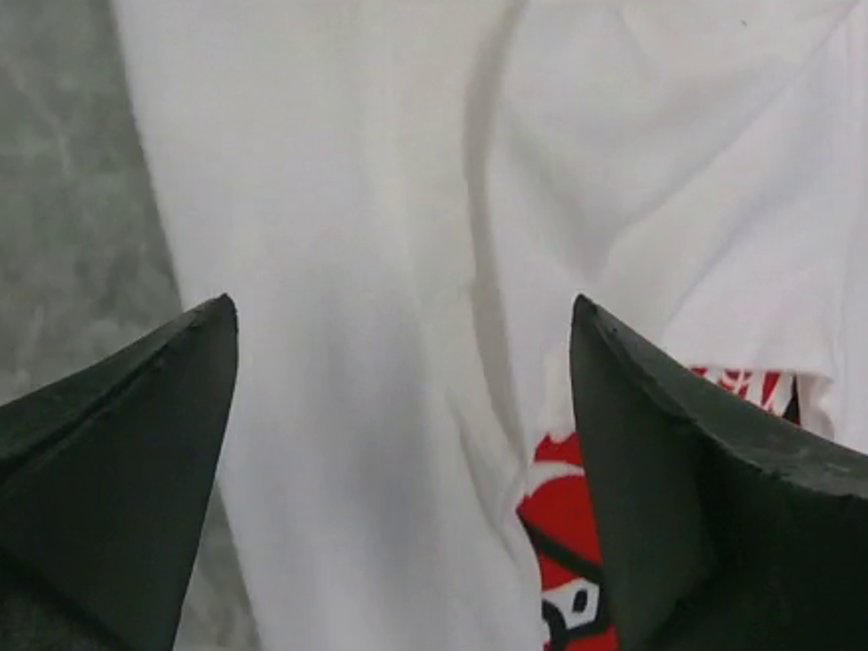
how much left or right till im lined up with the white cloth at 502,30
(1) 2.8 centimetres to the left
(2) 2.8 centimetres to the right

(2) 2.8 centimetres to the right

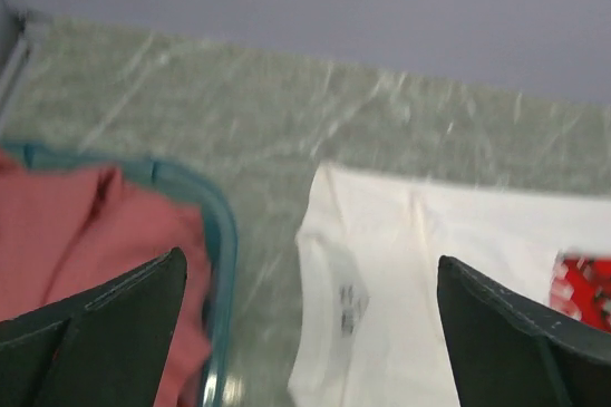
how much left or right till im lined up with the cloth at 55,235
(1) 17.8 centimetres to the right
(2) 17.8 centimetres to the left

(2) 17.8 centimetres to the left

